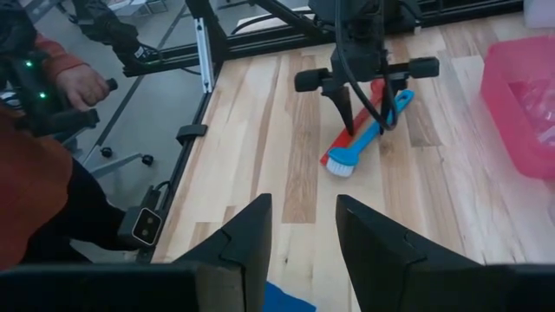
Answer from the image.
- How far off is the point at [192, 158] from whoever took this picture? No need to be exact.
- 20 inches.
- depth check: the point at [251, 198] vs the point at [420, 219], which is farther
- The point at [251, 198].
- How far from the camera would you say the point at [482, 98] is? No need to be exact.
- 17 inches.
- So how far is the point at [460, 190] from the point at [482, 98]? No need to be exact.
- 7 inches.
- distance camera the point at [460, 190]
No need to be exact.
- 14 inches.
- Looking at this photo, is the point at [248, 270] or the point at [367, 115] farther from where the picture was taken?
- The point at [367, 115].
